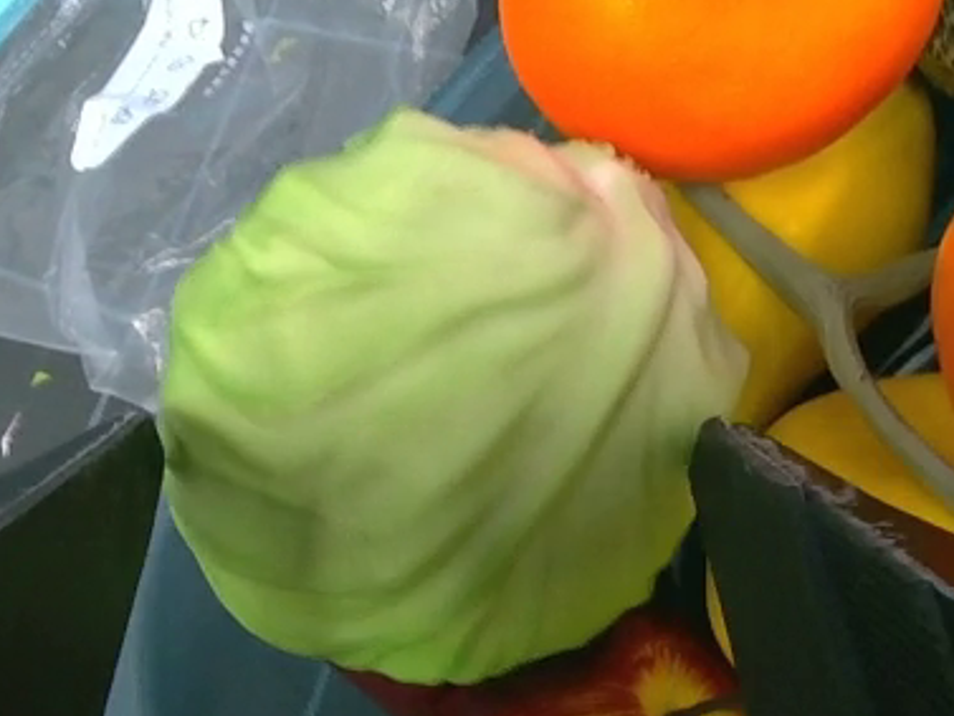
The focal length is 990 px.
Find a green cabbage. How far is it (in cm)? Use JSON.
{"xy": [451, 355], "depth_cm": 13.4}
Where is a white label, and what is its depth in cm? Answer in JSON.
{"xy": [175, 46], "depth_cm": 31.7}
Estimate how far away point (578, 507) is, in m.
0.147
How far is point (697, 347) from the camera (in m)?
0.146
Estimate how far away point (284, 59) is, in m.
0.300
